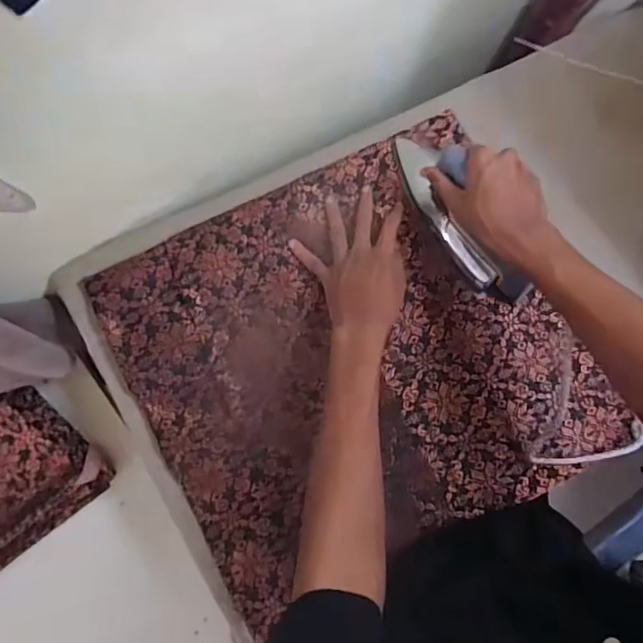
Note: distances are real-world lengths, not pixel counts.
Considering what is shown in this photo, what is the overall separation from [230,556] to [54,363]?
0.309 metres

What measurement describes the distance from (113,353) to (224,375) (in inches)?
4.90

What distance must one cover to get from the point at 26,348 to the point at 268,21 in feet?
1.384

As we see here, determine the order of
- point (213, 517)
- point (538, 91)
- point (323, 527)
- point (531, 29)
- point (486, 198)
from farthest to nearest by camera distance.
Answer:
point (531, 29), point (538, 91), point (213, 517), point (486, 198), point (323, 527)

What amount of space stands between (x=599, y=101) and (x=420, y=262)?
317 mm

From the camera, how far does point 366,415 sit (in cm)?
46.0

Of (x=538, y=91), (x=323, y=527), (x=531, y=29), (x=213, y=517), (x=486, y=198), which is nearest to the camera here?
(x=323, y=527)

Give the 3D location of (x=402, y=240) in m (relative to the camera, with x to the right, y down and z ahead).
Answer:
(0.099, -0.096, 0.622)

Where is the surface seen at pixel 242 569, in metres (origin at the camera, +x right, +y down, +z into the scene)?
(-0.083, 0.270, 0.570)

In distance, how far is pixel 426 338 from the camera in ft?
1.982

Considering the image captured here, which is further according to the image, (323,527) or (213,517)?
(213,517)

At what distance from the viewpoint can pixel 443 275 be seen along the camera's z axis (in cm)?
61.6

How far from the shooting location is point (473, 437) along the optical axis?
578 mm

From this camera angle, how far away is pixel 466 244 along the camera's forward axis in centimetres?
61.3

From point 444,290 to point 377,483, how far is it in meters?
0.266

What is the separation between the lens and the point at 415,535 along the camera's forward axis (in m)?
0.546

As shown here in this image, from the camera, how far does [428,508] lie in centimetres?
55.6

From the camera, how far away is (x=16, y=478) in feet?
2.331

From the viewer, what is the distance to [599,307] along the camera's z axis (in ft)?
1.273

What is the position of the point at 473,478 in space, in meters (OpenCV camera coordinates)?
(0.172, 0.176, 0.567)

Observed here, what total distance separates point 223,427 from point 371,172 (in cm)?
34.3

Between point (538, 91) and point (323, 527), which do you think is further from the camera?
point (538, 91)

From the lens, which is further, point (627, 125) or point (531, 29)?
point (531, 29)
